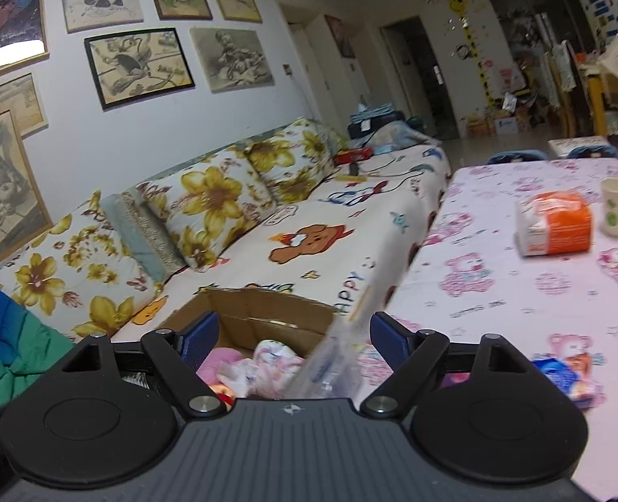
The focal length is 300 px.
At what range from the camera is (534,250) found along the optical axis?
337 mm

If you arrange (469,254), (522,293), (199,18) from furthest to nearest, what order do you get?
(199,18)
(469,254)
(522,293)

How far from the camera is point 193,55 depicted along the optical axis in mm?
1276

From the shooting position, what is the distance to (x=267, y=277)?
0.799 m

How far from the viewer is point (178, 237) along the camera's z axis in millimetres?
1019

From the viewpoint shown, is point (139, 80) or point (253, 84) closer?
point (139, 80)

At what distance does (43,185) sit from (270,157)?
101.5 cm

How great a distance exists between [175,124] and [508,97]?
11.597 feet

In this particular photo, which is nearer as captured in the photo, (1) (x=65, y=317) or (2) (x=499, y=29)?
(1) (x=65, y=317)

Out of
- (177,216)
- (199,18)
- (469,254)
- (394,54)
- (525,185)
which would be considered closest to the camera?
(469,254)

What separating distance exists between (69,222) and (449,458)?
1.038m

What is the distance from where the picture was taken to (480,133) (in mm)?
3061

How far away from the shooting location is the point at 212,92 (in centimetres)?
139.4

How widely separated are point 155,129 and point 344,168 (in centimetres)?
104.6

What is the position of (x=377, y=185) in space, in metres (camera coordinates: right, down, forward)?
(0.288, -0.271, 1.221)

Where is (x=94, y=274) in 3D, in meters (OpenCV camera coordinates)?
(-0.623, 0.072, 0.723)

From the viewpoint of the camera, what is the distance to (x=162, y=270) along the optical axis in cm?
100.8

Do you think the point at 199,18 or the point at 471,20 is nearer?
the point at 199,18

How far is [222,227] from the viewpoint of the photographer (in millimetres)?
1063

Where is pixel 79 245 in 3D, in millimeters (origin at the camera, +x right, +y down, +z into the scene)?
(-683, -12, 714)

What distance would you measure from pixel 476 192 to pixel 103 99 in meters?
1.392

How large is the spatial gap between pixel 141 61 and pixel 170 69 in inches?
6.69

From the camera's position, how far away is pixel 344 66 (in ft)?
8.176
